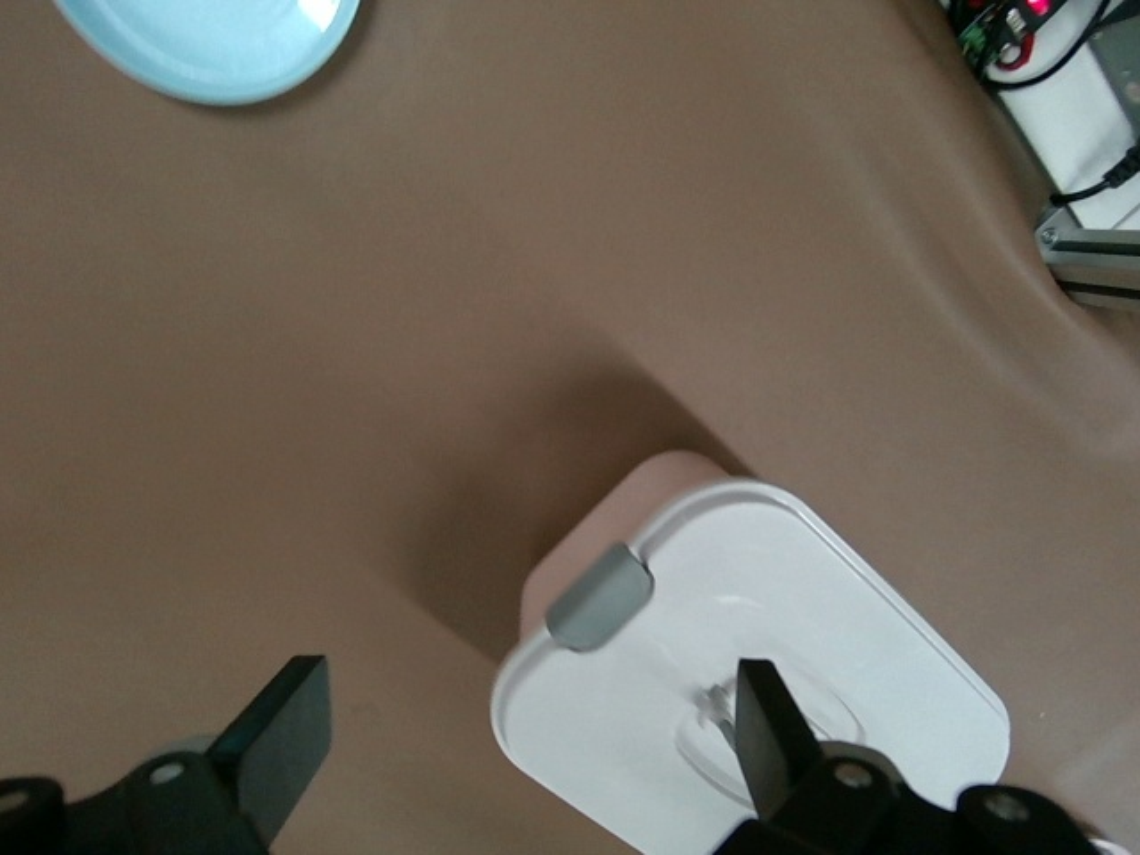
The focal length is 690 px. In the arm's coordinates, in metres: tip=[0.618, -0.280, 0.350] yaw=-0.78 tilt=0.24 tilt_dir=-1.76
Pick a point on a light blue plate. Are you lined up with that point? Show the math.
Light blue plate: pixel (207, 52)
Spot straight below the gripper: (495, 386)
Error right in the image ≈ -0.162 m
Error up in the image ≈ 0.215 m
Image right, in the arm's axes = (cos(yaw), sin(yaw)) = (cos(-0.78), sin(-0.78)) = (0.711, -0.703)
Image up, in the arm's axes = (-sin(yaw), cos(yaw)) = (0.703, 0.711)
Move = error right × image right + error up × image up = -0.162 × (0.711, -0.703) + 0.215 × (0.703, 0.711) = (0.036, 0.267) m
Goal = tip + move = (0.618, -0.280) + (0.036, 0.267) = (0.654, -0.013) m
Length of the move = √(0.036² + 0.267²) = 0.269 m
Lined up (within 0.02 m)? 0.269 ≥ 0.02, so no
